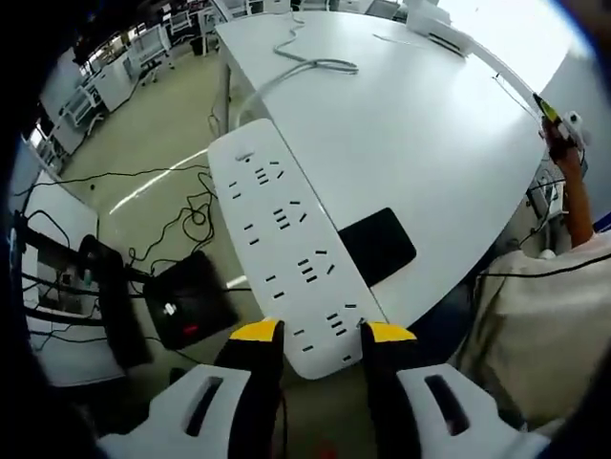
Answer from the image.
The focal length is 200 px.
how far between the black panel @ (378,247) and the white power strip @ (289,263)
(Unit: mm)
Answer:
about 71 mm
how far between the white table @ (420,143) and pixel (271,223)
(Unit: mm)
Answer:
about 194 mm
how far between pixel (410,318) and pixel (251,239)
(Unit: mm)
Answer:
about 138 mm
how far between pixel (168,168) and pixel (450,239)
(Unit: mm)
Answer:
about 1471 mm
how far between pixel (447,257) and pixel (280,175)
(Unit: mm)
Answer:
about 165 mm
Is the black panel @ (378,247) farther from the camera than the white table @ (420,143), or is it the other way around?
Answer:
the white table
what depth is pixel (450,239) at
(Unit: mm)
Answer:
about 164 mm
